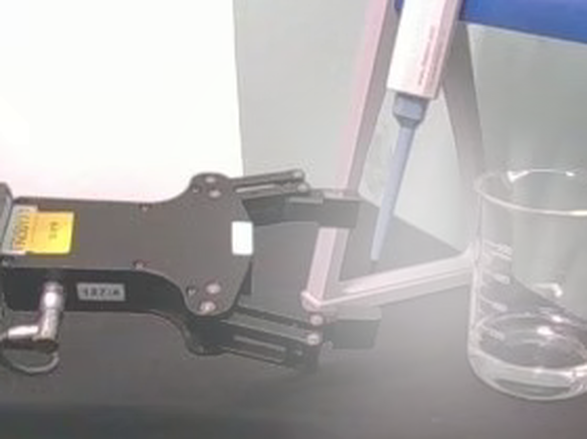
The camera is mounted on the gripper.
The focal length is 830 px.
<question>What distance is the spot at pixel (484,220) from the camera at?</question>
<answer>The spot at pixel (484,220) sits about 17.7 inches away.</answer>
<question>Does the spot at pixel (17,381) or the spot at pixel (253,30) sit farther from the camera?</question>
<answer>Looks like the spot at pixel (253,30).</answer>
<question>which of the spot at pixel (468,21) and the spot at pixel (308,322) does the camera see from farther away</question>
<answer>The spot at pixel (468,21) is deeper.</answer>
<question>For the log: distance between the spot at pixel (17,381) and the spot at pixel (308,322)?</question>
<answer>Somewhere around 9.6 inches.</answer>
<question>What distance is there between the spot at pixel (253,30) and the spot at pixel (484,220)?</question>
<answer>That's roughly 23.9 inches.</answer>
